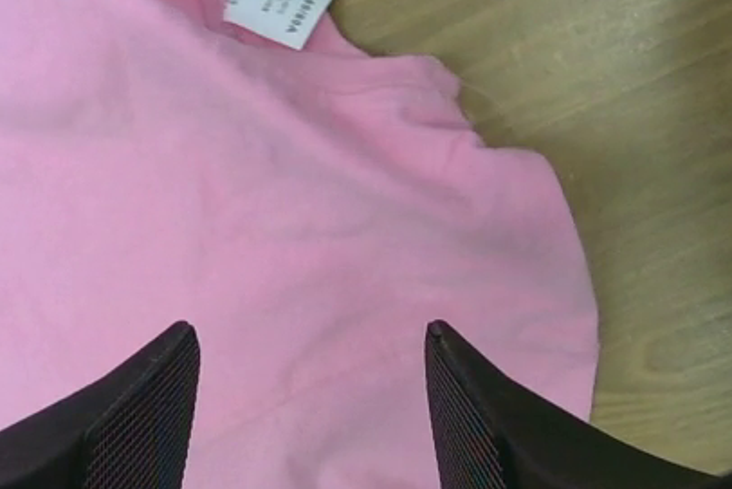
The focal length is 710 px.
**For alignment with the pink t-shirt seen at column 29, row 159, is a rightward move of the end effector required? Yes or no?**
no

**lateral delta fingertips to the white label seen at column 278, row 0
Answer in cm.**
left: 1.4

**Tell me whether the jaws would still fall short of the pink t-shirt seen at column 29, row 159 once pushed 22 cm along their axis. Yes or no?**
no

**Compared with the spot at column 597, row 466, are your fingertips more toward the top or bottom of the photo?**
top

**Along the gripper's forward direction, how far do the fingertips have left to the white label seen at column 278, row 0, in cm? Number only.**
15.2

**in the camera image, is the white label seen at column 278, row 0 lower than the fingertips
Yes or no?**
no

